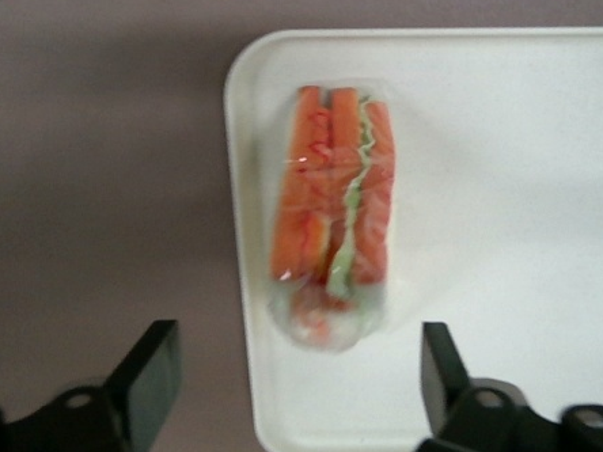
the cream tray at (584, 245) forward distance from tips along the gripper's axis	12.5 cm.
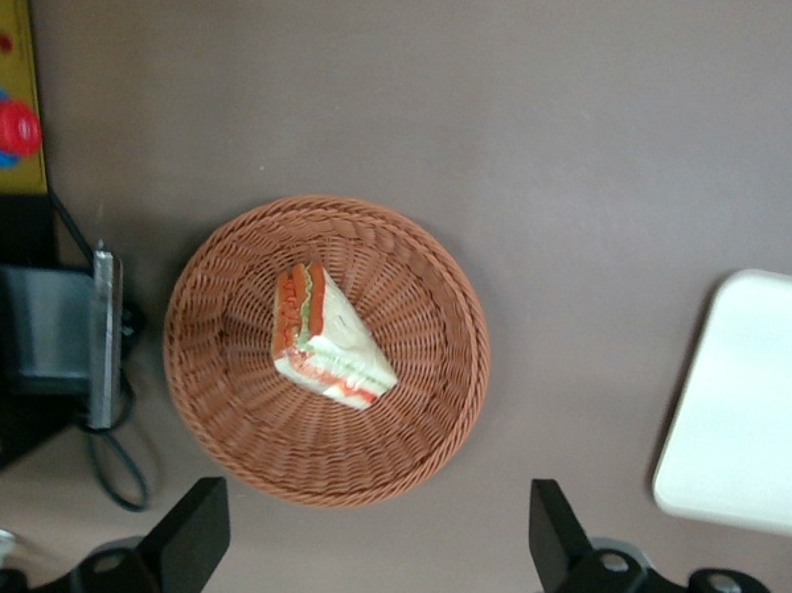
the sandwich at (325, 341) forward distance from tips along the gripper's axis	22.2 cm.
